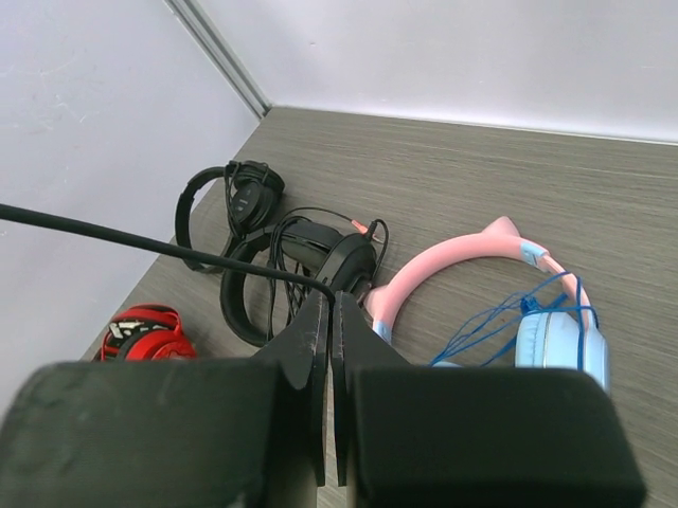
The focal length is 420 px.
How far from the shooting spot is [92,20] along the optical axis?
0.562 m

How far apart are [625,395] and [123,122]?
0.699 metres

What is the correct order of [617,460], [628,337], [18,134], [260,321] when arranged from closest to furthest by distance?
[617,460] → [628,337] → [260,321] → [18,134]

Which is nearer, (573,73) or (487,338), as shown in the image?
(487,338)

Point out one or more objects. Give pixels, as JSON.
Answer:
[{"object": "cable", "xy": [126, 239]}]

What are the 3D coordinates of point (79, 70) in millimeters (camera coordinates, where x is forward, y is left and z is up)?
(567, 360, 254)

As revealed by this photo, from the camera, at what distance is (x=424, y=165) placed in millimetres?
512

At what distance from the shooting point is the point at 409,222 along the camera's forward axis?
476 mm

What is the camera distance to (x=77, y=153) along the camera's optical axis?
1.943ft

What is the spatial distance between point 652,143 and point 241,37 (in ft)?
1.874

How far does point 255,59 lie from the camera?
678 millimetres

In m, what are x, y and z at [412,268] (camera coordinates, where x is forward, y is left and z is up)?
(0.411, -0.071, -0.015)

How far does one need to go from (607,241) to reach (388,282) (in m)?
0.208

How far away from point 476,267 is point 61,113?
579 mm

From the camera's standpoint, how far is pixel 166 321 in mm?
488

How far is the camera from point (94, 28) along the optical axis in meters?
0.566

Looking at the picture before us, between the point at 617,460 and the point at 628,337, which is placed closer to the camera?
the point at 617,460

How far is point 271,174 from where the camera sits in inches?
21.85
